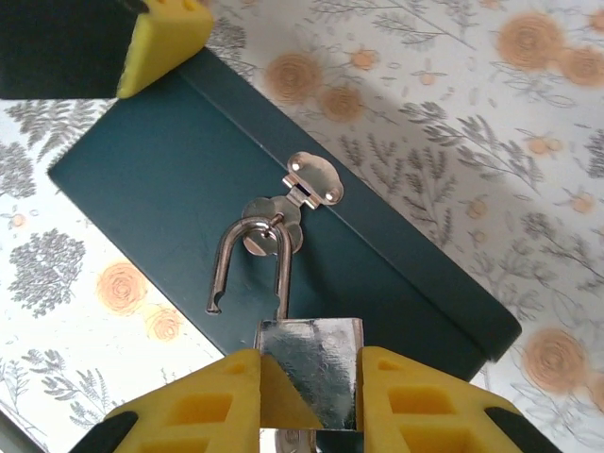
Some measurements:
Quick one: depth of the dark teal box at (x=160, y=179)?
Options: 4.6cm | 23.1cm | 7.9cm | 13.5cm
Answer:
13.5cm
Which one's nearer, the padlock at (x=310, y=354) or the shackle at (x=247, y=260)?
Options: the shackle | the padlock
Answer:
the padlock
Taking depth into account, what's the distance between point (x=281, y=427) and point (x=161, y=331)?
Options: 19.3cm | 12.8cm
Answer:
19.3cm
What distance separates the silver hasp at (x=314, y=179) from the camera?
Options: 12.5cm | 18.5cm
Answer:
12.5cm
which is nearer, point (x=450, y=250) or point (x=167, y=390)
Options: point (x=450, y=250) | point (x=167, y=390)
Answer:
point (x=167, y=390)
